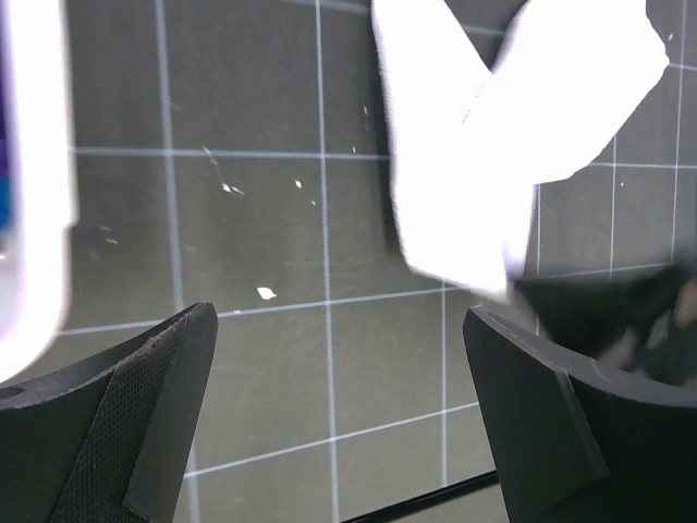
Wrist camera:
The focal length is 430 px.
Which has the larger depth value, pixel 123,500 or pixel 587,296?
pixel 587,296

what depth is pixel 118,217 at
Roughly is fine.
26 centimeters

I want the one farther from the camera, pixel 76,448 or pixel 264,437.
pixel 264,437

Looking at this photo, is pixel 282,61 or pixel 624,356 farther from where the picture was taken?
pixel 282,61

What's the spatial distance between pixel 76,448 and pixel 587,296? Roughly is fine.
28 centimeters

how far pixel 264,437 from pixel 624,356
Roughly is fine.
24 centimeters

